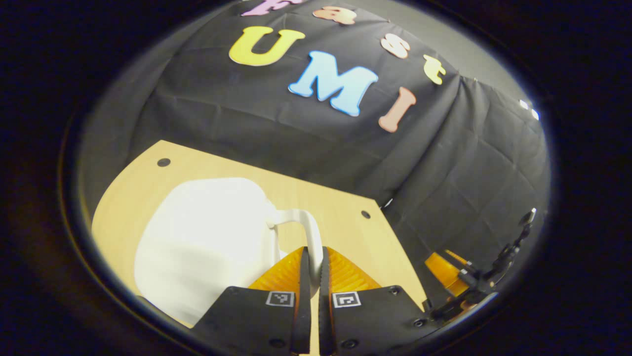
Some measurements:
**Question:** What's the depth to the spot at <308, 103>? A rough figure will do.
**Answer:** Its depth is about 28in.

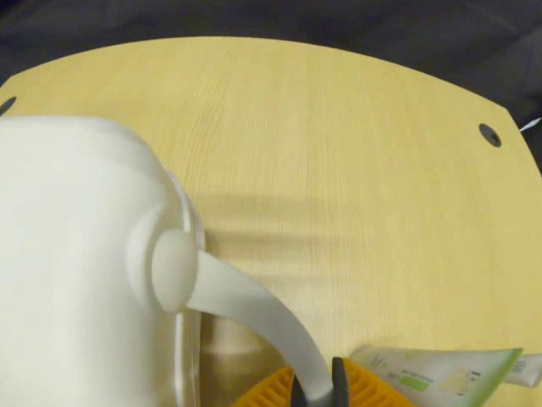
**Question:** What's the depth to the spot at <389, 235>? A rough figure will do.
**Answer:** Its depth is about 10in.

